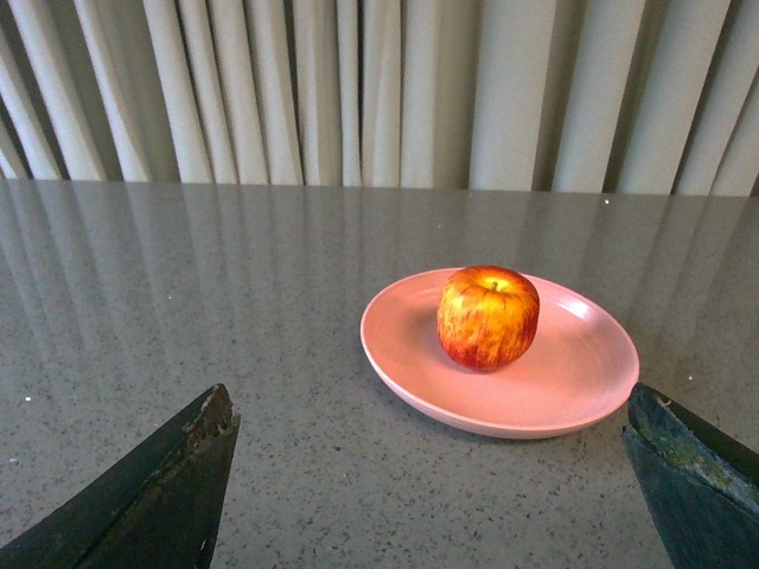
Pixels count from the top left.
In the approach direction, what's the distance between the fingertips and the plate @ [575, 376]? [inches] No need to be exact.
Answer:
7
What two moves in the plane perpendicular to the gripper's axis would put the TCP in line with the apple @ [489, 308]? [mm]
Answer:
62 right; 93 down
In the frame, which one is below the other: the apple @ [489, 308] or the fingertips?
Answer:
the fingertips
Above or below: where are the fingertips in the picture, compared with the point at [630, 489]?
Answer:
above
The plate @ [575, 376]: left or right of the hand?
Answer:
right
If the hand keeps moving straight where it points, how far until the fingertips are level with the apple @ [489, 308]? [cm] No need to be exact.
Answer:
18
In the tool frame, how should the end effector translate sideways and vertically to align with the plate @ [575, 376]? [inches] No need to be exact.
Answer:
5 right; 6 down
